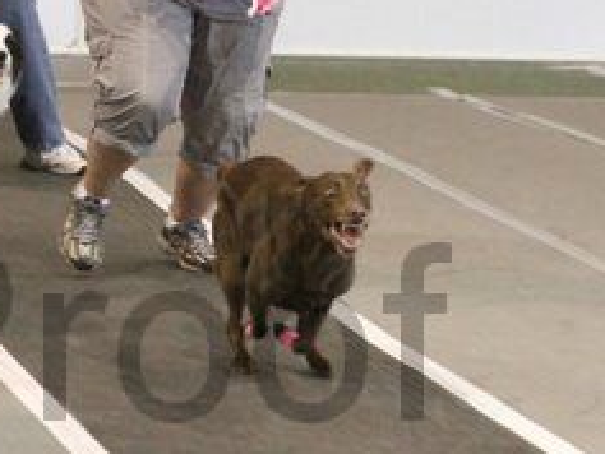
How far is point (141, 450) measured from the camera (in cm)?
861

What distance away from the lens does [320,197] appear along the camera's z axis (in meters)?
9.04

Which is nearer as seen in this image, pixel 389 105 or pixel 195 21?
pixel 195 21

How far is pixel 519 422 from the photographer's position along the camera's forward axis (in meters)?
9.12

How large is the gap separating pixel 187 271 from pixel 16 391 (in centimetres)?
222

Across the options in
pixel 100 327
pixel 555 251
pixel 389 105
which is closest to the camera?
pixel 100 327

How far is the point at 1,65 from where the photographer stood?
13747 millimetres

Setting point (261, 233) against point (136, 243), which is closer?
point (261, 233)

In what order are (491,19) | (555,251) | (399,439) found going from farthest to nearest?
(491,19) > (555,251) > (399,439)

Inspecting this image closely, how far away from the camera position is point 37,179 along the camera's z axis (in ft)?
46.2

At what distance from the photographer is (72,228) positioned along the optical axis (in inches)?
449

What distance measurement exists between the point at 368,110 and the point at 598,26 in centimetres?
384

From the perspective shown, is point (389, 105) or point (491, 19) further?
point (491, 19)

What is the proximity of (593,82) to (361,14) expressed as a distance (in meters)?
1.51

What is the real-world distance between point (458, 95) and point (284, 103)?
106cm

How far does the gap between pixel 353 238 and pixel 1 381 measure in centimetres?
98

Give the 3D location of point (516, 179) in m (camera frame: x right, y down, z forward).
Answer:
(0.74, -0.16, 14.50)

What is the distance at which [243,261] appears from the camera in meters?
9.70

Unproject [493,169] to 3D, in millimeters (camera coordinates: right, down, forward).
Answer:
(674, -203, 14816)

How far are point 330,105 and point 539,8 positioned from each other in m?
3.50

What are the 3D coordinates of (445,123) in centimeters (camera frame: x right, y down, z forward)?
(57, -41, 1674)

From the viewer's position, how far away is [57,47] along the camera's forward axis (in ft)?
64.6

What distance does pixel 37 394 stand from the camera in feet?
30.5
